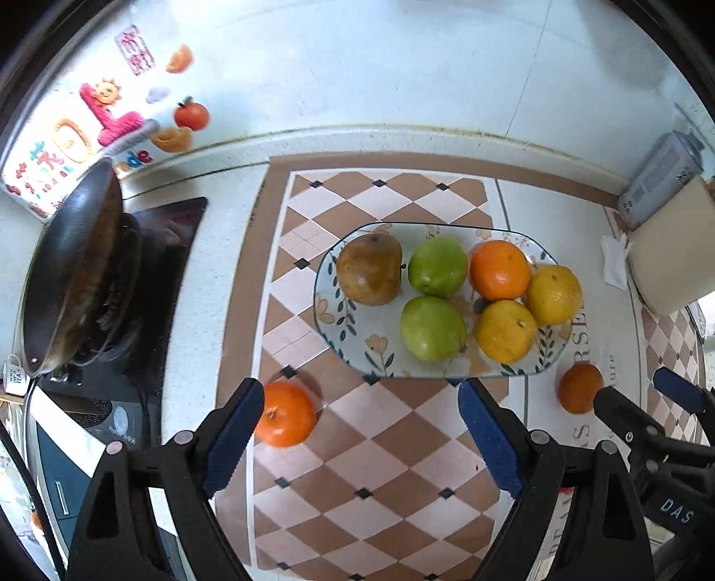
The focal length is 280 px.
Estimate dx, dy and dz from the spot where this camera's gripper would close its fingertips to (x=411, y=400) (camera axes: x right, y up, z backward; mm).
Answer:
(50, -58, -120)

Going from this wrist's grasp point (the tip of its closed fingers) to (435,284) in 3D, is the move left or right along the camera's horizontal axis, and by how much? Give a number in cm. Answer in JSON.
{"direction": "right", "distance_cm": 6.7}

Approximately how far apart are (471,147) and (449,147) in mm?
33

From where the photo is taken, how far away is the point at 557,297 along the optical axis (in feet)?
0.675

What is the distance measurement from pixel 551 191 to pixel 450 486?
0.418 metres

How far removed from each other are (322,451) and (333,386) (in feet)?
0.220

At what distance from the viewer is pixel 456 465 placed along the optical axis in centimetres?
22.6

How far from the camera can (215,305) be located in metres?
0.295

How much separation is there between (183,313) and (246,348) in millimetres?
109

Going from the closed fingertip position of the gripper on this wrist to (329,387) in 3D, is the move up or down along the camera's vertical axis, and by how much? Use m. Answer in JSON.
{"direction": "down", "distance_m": 0.047}

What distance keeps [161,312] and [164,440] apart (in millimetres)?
168

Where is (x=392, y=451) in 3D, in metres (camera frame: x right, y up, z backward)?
(0.031, -0.142, -0.236)

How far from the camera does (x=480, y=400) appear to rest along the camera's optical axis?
9.3cm

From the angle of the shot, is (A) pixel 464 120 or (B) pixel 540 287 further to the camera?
(A) pixel 464 120

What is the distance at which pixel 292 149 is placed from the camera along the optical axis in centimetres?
34.2

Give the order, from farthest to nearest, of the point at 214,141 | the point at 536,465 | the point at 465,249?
the point at 214,141, the point at 465,249, the point at 536,465

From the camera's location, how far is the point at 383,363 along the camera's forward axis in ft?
0.805

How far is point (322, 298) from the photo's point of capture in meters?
0.262

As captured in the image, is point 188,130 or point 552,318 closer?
point 552,318

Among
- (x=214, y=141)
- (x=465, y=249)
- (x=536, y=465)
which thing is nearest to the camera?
(x=536, y=465)

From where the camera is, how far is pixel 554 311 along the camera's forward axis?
21.0cm

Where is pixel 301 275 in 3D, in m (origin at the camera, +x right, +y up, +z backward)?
(-0.064, 0.031, -0.298)

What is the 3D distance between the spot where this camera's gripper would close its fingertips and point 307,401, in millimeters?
119

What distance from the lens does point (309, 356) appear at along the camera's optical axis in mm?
270

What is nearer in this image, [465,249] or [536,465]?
[536,465]

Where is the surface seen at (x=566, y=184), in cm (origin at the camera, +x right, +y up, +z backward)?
(33.6, 19.5, -32.0)

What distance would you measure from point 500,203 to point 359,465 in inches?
13.94
